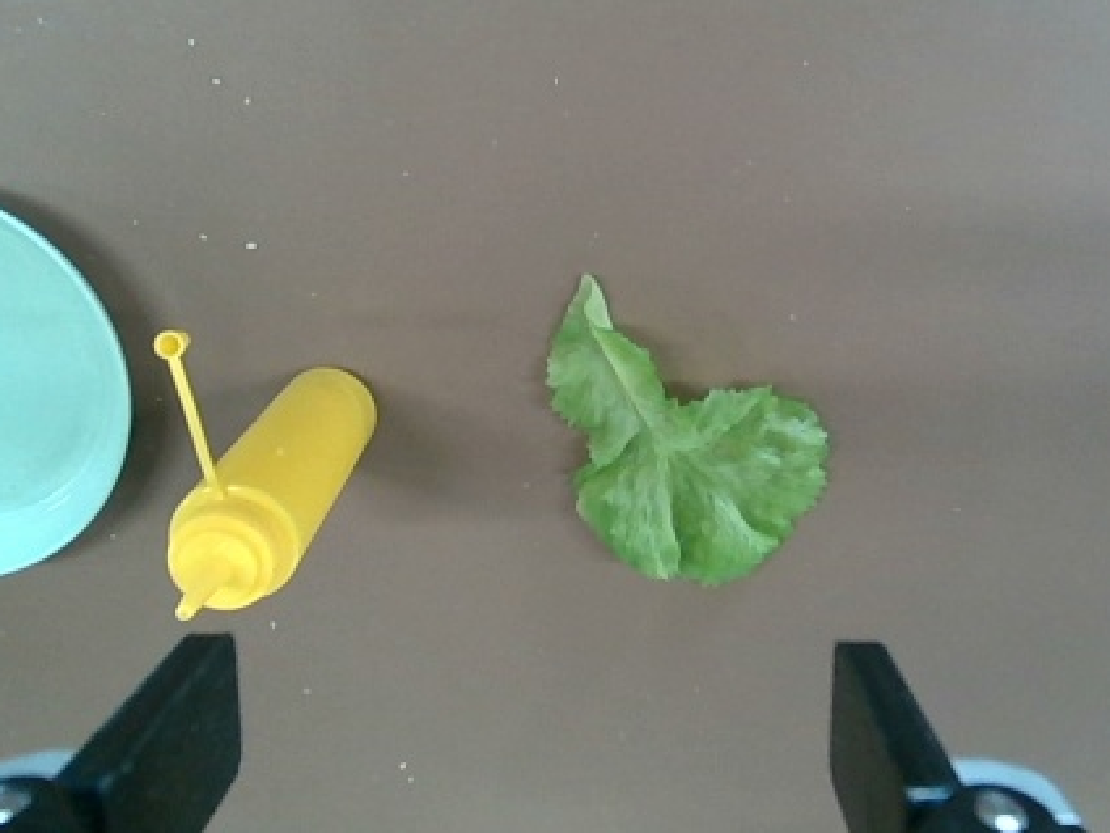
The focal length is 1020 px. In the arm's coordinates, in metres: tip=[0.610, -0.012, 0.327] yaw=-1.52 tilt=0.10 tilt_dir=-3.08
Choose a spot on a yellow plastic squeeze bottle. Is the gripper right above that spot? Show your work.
Yellow plastic squeeze bottle: at (242, 533)
Going straight down, the gripper lands at: (580, 274)
Offset right in the image: about -0.117 m
Offset up in the image: about -0.062 m
Image right, in the arm's axes = (cos(yaw), sin(yaw)) = (cos(-1.52), sin(-1.52)) = (0.051, -0.999)
Image up, in the arm's axes = (-sin(yaw), cos(yaw)) = (0.999, 0.051)
Move = offset right * image right + offset up * image up = -0.117 * (0.051, -0.999) + (-0.062) * (0.999, 0.051) = (-0.068, 0.114) m
New position = tip + move = (0.610, -0.012) + (-0.068, 0.114) = (0.542, 0.102) m
Length of the move = sqrt((-0.068)^2 + 0.114^2) = 0.133 m
Lined up (within 0.02 m)? 0.133 >= 0.02, so no
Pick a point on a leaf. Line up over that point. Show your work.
Leaf: at (695, 488)
Going straight down, the gripper lands at: (580, 274)
Offset right in the image: about 0.055 m
Offset up in the image: about -0.107 m
Image right, in the arm's axes = (cos(yaw), sin(yaw)) = (cos(-1.52), sin(-1.52)) = (0.051, -0.999)
Image up, in the arm's axes = (-sin(yaw), cos(yaw)) = (0.999, 0.051)
Move = offset right * image right + offset up * image up = 0.055 * (0.051, -0.999) + (-0.107) * (0.999, 0.051) = (-0.104, -0.060) m
New position = tip + move = (0.610, -0.012) + (-0.104, -0.060) = (0.506, -0.072) m
Length of the move = sqrt((-0.104)^2 + (-0.060)^2) = 0.120 m
Lined up already (within 0.02 m)? 0.120 >= 0.02, so no
